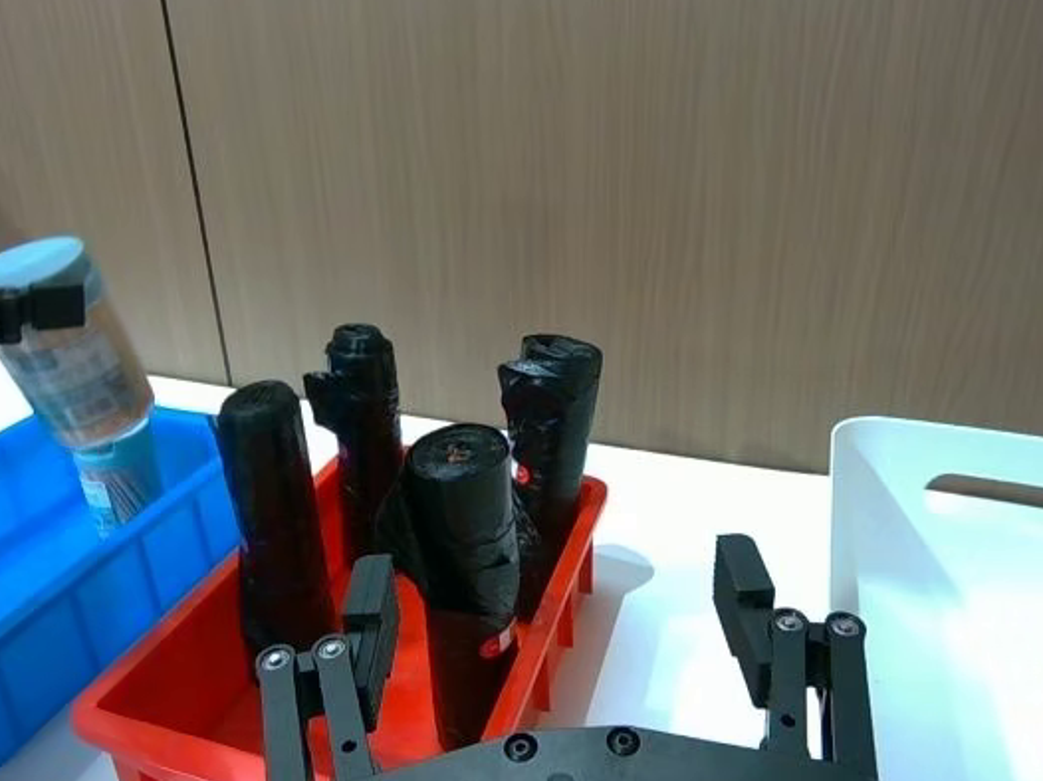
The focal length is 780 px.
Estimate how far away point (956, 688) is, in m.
0.408
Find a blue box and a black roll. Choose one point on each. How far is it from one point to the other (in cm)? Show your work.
Blue box: at (0, 649), depth ~ 35.8 cm
Black roll: at (288, 609), depth ~ 39.0 cm
Difference across the image ~ 12.3 cm
Depth difference = 39.0 - 35.8 = 3.2 cm
Distance = sqrt(difference across the image**2 + depth difference**2) = sqrt(12.3**2 + 3.2**2) = 12.7 cm
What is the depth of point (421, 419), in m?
0.703
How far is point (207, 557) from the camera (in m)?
0.499
